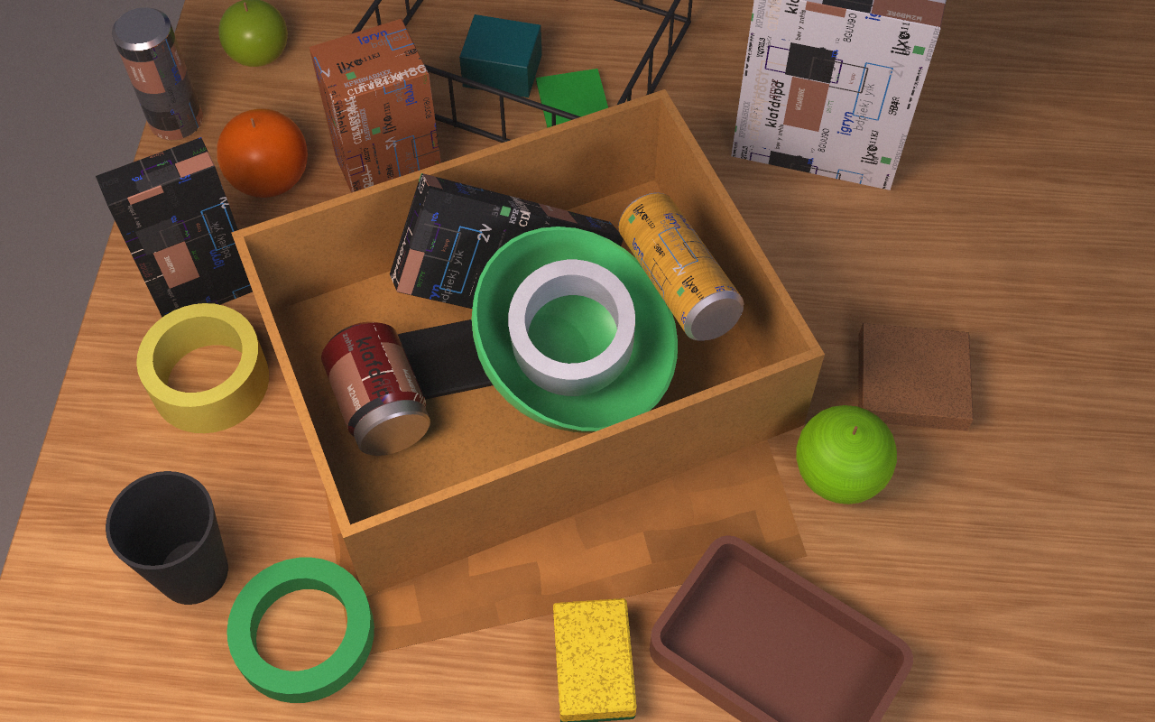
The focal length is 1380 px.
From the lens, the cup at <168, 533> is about 4 ft away.
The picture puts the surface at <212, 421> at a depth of 4 ft.
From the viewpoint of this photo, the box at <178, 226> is 4 ft away.
